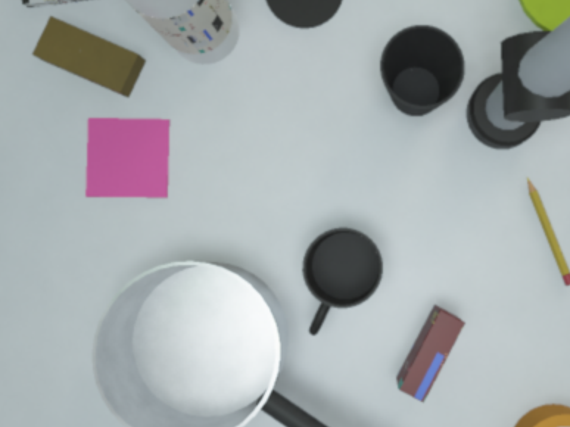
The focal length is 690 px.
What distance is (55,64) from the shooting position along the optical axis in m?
0.763

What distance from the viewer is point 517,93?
1.796ft

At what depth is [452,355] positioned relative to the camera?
0.721 m

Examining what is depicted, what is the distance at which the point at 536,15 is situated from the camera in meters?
0.716

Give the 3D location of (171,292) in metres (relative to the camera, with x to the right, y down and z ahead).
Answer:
(-0.115, 0.083, 0.759)

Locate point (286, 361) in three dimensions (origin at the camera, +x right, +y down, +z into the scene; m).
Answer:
(0.004, 0.158, 0.744)

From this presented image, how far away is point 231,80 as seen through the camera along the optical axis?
76.6cm

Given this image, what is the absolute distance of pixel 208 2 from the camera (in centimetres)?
64.0

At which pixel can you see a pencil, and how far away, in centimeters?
[550,234], 70.4 centimeters

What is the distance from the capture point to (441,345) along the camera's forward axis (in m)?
0.661

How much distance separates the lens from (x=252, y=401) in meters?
0.742

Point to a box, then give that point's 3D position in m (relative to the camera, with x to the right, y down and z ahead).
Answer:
(429, 352), at (0.142, 0.137, 0.662)
